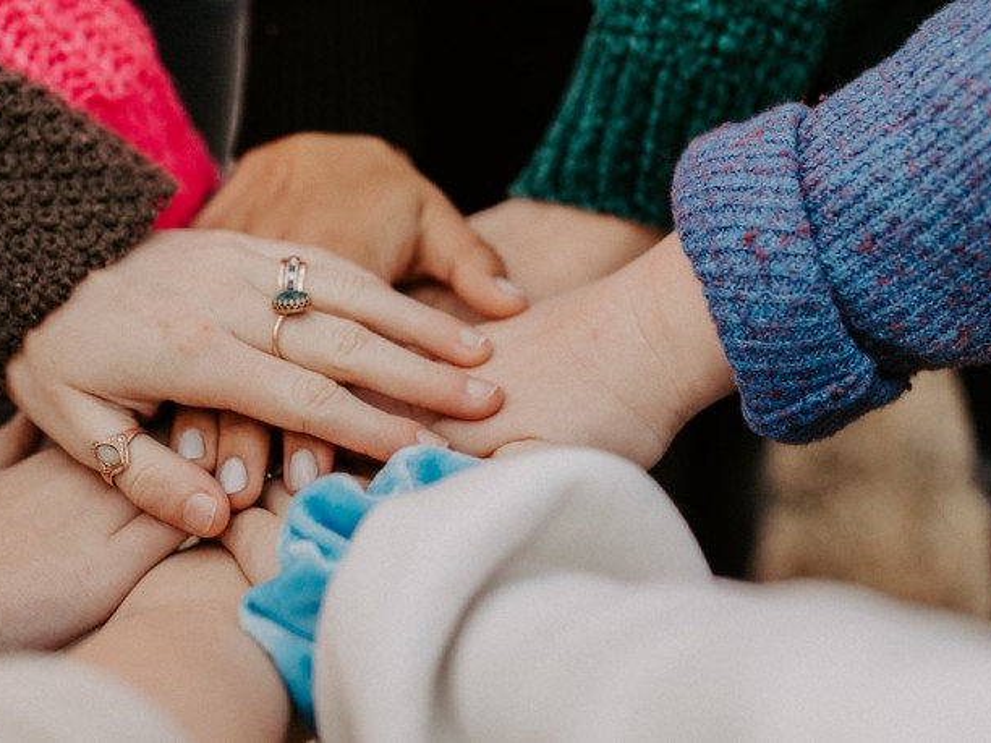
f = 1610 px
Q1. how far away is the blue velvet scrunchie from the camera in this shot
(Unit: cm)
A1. About 51.1 centimeters.

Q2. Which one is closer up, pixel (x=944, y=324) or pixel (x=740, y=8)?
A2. Pixel (x=944, y=324).

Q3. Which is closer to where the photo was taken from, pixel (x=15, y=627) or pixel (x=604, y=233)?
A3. Pixel (x=15, y=627).

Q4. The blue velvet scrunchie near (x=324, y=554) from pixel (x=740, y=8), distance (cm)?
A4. About 27.7 centimeters.

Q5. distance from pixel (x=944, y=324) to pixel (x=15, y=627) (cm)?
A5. About 33.2 centimeters.

